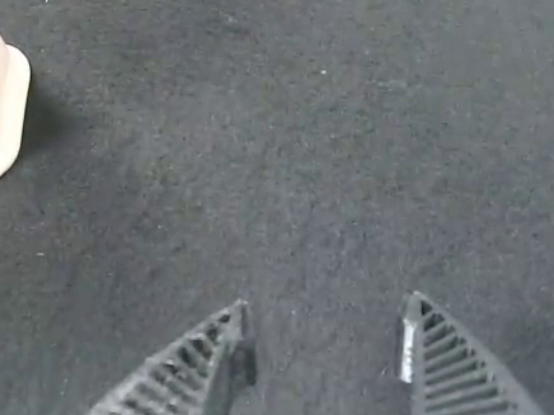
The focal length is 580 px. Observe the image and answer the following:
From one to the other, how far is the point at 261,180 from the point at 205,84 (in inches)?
2.23

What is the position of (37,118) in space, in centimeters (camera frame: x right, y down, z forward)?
(-10.7, -4.0, 26.5)

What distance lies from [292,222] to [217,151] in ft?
0.15

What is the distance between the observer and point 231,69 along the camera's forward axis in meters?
0.27

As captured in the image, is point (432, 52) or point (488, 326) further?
point (432, 52)

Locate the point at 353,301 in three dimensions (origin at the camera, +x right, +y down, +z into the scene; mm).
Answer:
(29, 36, 218)

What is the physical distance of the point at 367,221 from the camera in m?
0.23

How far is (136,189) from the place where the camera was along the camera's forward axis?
245 mm

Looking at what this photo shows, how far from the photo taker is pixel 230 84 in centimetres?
26.5

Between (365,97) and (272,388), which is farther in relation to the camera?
(365,97)

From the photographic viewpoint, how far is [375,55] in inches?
10.50

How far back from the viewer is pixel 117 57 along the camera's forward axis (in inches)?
10.88

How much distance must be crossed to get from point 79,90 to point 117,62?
0.02 meters

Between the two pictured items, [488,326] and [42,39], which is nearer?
[488,326]

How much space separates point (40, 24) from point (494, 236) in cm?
23.3

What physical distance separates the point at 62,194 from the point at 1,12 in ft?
0.37

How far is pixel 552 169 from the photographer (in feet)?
0.77

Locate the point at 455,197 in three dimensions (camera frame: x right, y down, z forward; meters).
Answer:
(0.073, -0.004, 0.235)

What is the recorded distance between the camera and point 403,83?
0.849ft

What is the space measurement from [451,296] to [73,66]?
198mm

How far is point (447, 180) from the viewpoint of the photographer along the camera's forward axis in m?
0.24
